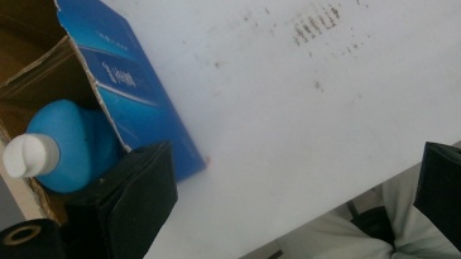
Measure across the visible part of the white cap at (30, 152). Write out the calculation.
Real span ~ 3.2 cm
Endpoints: (30, 134), (30, 177)
Apparent span = 177 - 134 = 43 px
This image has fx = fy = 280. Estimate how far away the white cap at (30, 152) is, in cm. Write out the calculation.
Depth = focal length * real span / apparent span = 280 * 3.2 / 43 = 20.8 cm
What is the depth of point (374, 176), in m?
0.381
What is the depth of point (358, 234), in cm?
57.0
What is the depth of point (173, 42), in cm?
39.1
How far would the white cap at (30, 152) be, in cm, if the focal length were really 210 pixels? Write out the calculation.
Depth = focal length * real span / apparent span = 210 * 3.2 / 43 = 15.6 cm
